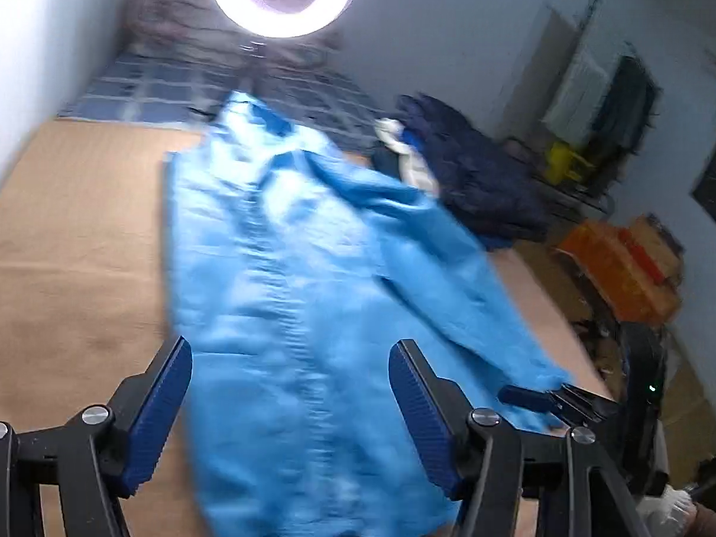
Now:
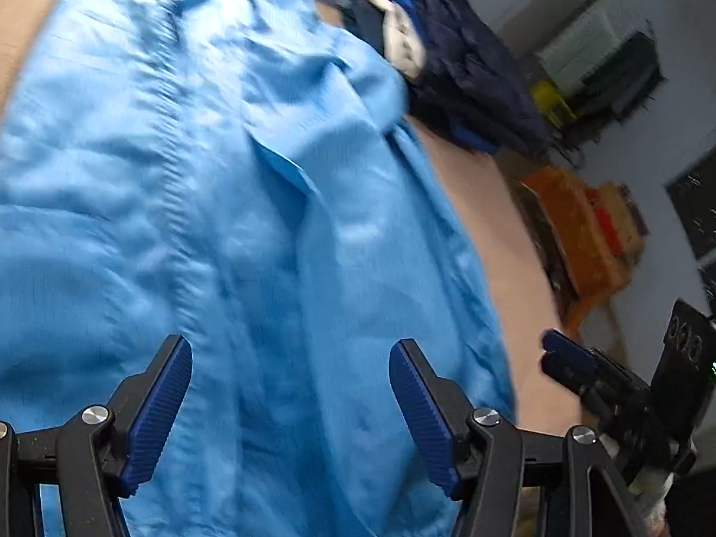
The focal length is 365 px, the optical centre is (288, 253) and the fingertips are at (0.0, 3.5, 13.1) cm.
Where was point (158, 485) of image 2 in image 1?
[309, 495]
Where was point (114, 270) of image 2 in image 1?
[268, 383]
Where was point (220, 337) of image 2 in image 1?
[337, 412]
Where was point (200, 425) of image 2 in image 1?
[332, 461]
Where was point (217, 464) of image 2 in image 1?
[342, 483]
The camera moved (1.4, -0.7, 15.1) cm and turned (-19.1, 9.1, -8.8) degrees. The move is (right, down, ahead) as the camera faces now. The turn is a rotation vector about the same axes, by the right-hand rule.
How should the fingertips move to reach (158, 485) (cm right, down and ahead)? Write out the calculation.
Same point in image 1: (309, 495)
Lens distortion: too large to triangulate
Depth: about 13.6 cm
Right of the camera: about -6.0 cm
Down from the camera: about 10.7 cm
Offset = (right, down, depth) - fingertips = (-6.0, 10.7, 13.6) - (0.0, 3.5, 13.1) = (-6.0, 7.2, 0.5) cm
Would closing now pinch that exact spot? no
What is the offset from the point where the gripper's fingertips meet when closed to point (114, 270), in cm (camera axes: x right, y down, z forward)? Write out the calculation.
Same point in image 1: (268, 383)
Lens distortion: too large to triangulate
Depth: about 17.7 cm
Right of the camera: about -9.1 cm
Down from the camera: about 0.9 cm
Offset = (right, down, depth) - fingertips = (-9.1, 0.9, 17.7) - (0.0, 3.5, 13.1) = (-9.1, -2.6, 4.6) cm
Would closing now pinch that exact spot? no
